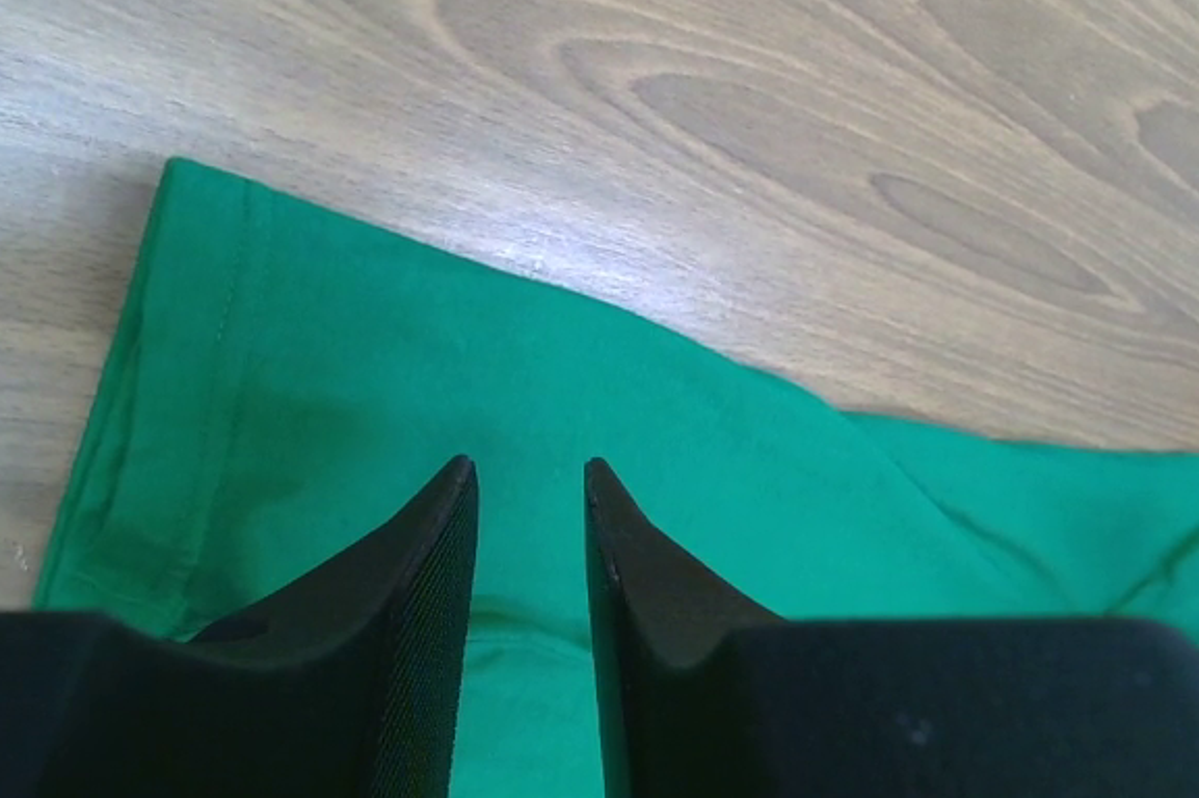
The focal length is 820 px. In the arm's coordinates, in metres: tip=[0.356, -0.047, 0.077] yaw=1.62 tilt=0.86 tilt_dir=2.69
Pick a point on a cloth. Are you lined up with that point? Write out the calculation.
Cloth: at (302, 362)
Spot straight below the gripper: (420, 420)
Offset right in the image ≈ -0.027 m
Offset up in the image ≈ 0.016 m
Image right, in the arm's axes = (cos(yaw), sin(yaw)) = (cos(1.62), sin(1.62)) = (-0.049, 0.999)
Image up, in the arm's axes = (-sin(yaw), cos(yaw)) = (-0.999, -0.049)
Move = offset right × image right + offset up × image up = -0.027 × (-0.049, 0.999) + 0.016 × (-0.999, -0.049) = (-0.015, -0.028) m
Goal = tip + move = (0.356, -0.047) + (-0.015, -0.028) = (0.341, -0.075) m
Length of the move = √((-0.015)² + (-0.028)²) = 0.032 m
Lined up (within 0.02 m)? 0.032 ≥ 0.02, so no
